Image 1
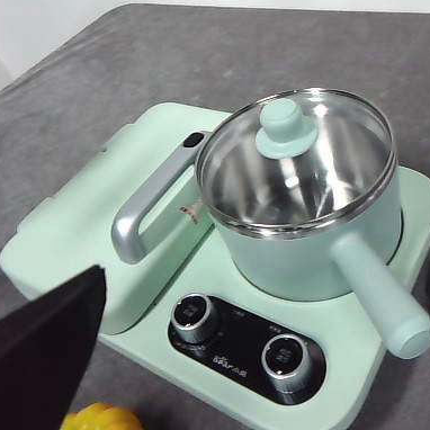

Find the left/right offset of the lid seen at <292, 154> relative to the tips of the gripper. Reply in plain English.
2 cm right to line up with the lid seen at <292, 154>.
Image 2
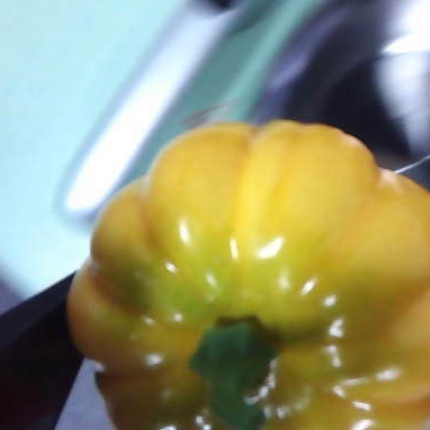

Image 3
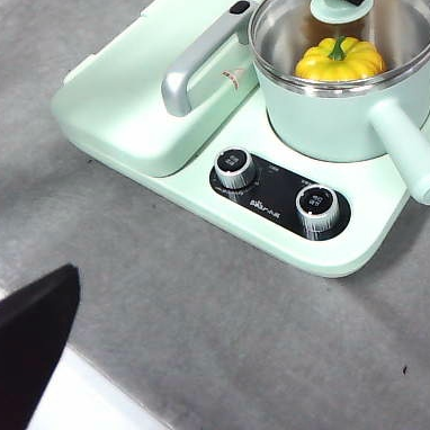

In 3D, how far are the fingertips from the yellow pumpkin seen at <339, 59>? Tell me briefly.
The gap is 34 cm.
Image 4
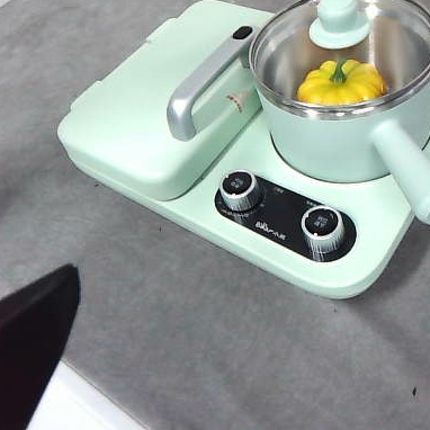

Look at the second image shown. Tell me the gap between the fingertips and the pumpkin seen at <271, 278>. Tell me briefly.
5 cm from the fingertips.
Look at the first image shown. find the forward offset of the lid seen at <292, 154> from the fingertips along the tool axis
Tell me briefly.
I'd say 24 cm.
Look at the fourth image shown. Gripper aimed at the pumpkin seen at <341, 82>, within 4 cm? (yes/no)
No
